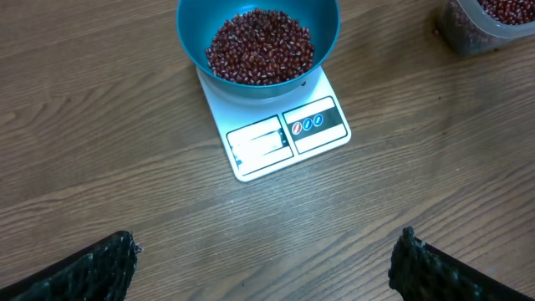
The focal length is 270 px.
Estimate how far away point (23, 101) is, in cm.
35.5
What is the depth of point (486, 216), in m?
0.328
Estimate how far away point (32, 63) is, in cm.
37.0
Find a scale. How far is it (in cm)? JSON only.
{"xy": [279, 130], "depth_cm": 33.1}
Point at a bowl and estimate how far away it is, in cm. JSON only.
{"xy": [203, 15], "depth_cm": 31.1}
